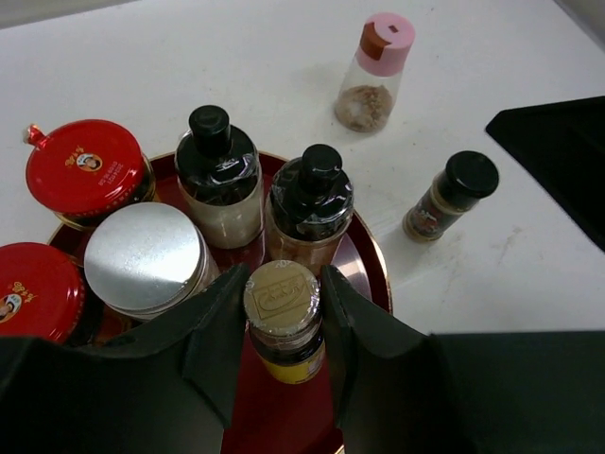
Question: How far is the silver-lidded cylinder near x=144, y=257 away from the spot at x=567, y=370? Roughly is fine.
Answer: ~0.18 m

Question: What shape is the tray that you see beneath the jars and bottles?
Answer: The tray is round.

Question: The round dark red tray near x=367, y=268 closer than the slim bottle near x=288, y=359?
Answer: nope

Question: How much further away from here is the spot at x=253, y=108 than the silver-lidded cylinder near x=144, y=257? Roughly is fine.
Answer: ~0.23 m

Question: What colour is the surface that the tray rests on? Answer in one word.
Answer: White

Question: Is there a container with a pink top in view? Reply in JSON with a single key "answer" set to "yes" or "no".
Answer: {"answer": "yes"}

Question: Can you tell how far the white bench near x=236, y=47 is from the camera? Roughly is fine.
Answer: ~0.45 m

